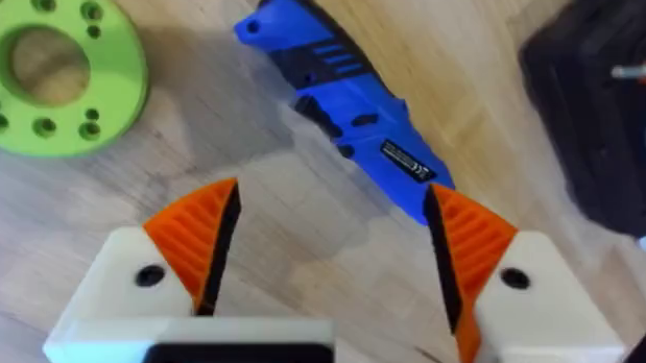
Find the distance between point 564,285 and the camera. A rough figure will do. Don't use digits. eleven centimetres
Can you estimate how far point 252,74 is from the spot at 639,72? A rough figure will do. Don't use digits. twenty-five centimetres
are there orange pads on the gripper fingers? Yes, on both fingers.
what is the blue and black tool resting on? It's lying on a wood-look surface.
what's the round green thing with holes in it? It's a flat ring-shaped part, like a flange or spacer, with a big center hole and smaller holes around it.
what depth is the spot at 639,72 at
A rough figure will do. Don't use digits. twenty-four centimetres
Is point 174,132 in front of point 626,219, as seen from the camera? yes
